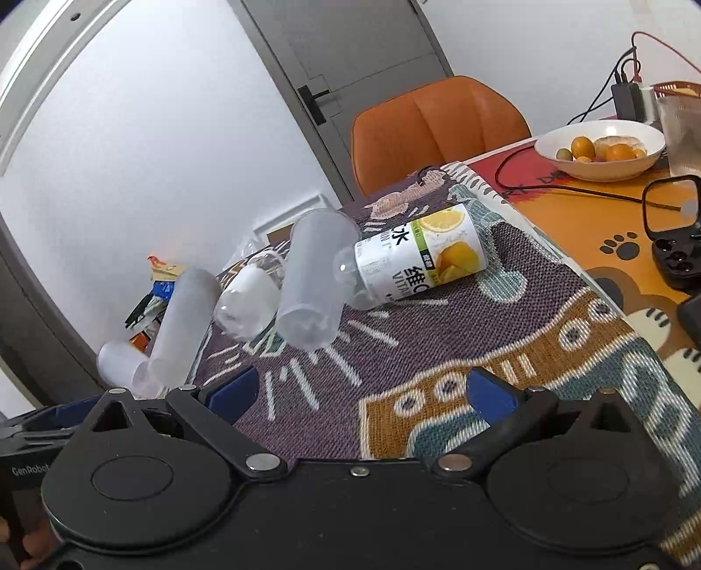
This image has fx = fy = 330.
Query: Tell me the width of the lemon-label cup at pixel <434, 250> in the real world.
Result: about 5.8 cm
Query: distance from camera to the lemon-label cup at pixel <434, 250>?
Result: about 25.3 cm
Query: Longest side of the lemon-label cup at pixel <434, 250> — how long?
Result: about 10.0 cm
